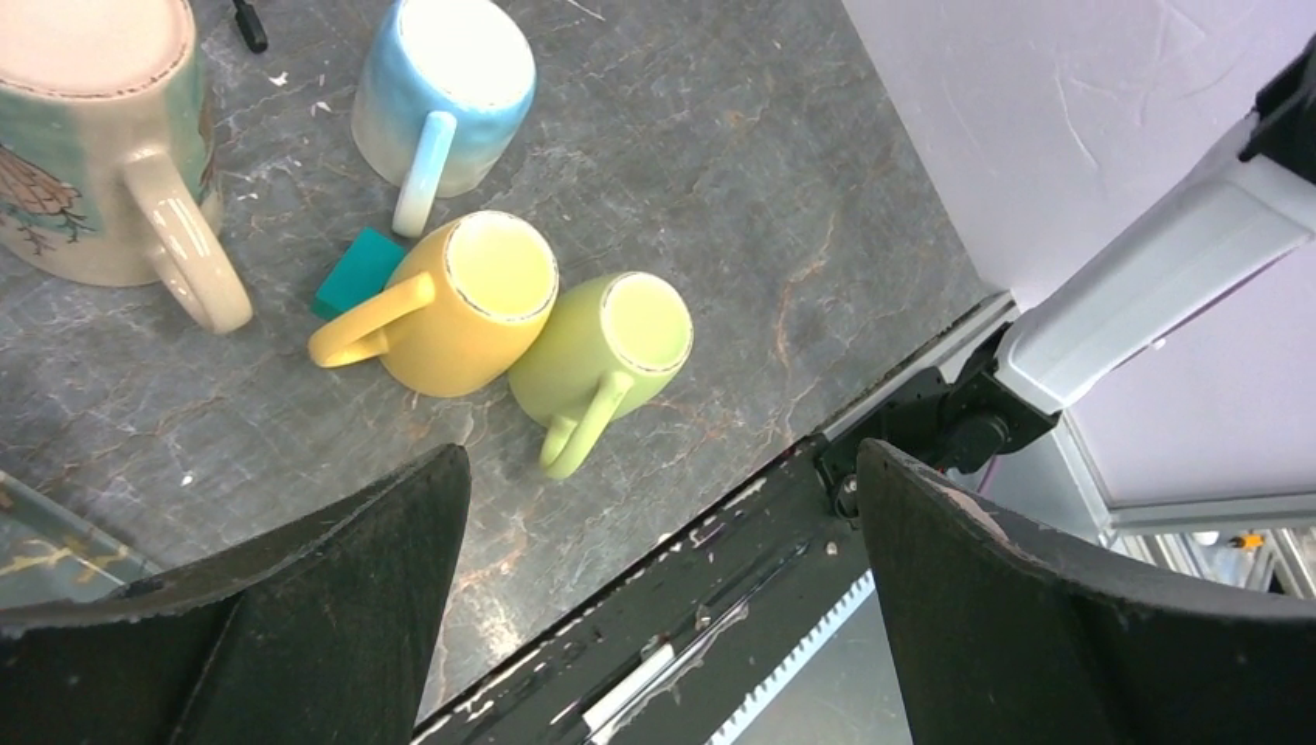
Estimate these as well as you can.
Q: Based on the image, is the yellow mug seen at [450, 325] more than 5 cm across?
A: Yep.
Q: For horizontal centring in the photo, must the cream mug seen at [107, 128] travel left or right?
A: Right.
Q: Moving the cream mug seen at [107, 128] toward the yellow mug seen at [450, 325]: is that a move to the left or to the right in this view?
A: Right.
Q: Given the blue-grey mug seen at [446, 92], is the yellow mug seen at [450, 325] down or up from it in the picture?
A: Down.
Q: Compared to the blue-grey mug seen at [446, 92], does the cream mug seen at [107, 128] lie to the left or the right in this wrist-camera image?
A: Left.
Q: To land on the green mug seen at [606, 357], should the cream mug seen at [107, 128] move up or down on screen?
A: Down.
Q: Can you tell me if the green mug seen at [606, 357] is right or left of the cream mug seen at [107, 128] in this shot?
A: Right.
